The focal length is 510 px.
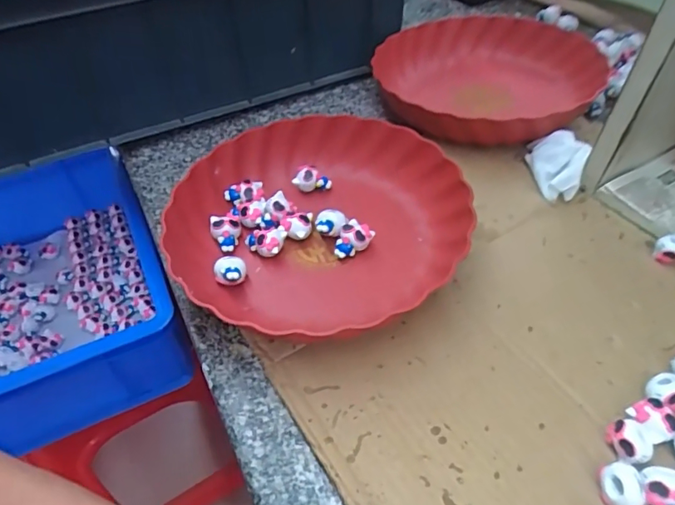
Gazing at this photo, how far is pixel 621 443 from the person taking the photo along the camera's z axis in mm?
308

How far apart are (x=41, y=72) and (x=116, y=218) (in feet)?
1.238

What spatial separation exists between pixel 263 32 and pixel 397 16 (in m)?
0.155

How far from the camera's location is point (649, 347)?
368 millimetres

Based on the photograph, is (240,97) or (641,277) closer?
(641,277)

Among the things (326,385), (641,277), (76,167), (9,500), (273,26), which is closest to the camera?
(9,500)

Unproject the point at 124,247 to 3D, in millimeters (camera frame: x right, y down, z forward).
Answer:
(-329, -7, 784)

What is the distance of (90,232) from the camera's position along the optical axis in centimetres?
81.3

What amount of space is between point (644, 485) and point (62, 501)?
321 millimetres

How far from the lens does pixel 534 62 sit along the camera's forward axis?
60.3 centimetres

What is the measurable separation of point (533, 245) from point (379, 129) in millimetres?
174

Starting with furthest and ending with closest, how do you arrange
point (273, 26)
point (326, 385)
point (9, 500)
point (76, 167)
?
point (76, 167)
point (273, 26)
point (326, 385)
point (9, 500)

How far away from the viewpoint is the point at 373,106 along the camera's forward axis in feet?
1.923

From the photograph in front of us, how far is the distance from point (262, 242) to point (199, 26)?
23.0 centimetres

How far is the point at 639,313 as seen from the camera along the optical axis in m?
0.388

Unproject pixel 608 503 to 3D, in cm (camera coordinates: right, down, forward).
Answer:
(15.8, 14.7, 29.7)

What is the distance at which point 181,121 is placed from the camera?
566 millimetres

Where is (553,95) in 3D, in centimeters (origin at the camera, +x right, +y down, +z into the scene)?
(24.3, -17.7, 57.4)

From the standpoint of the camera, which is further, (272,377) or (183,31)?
(183,31)

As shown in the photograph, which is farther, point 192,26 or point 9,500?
point 192,26

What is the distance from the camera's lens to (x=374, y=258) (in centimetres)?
43.2

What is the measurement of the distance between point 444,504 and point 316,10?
0.473 m

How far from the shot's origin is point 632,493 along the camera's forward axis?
0.942ft
